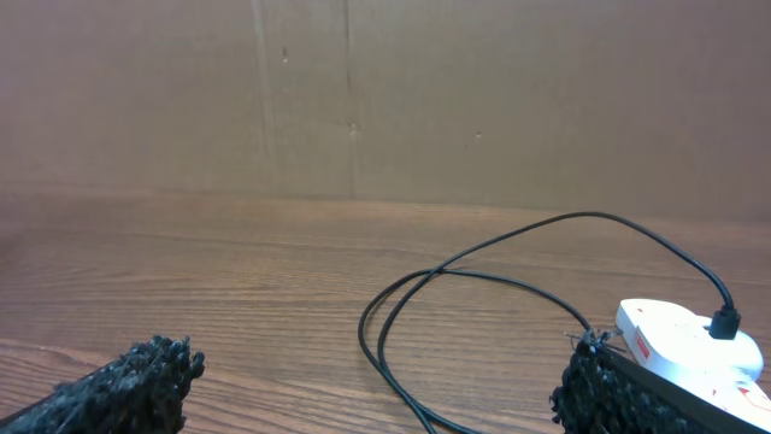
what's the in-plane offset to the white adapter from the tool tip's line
Right by 217 mm; down by 125 mm
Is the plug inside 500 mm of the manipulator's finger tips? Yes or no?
Yes
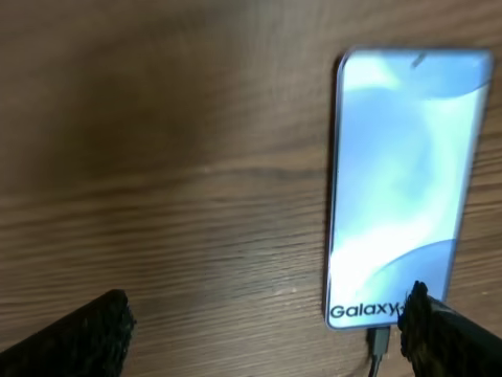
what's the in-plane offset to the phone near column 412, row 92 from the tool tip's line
Right by 67 mm; up by 43 mm
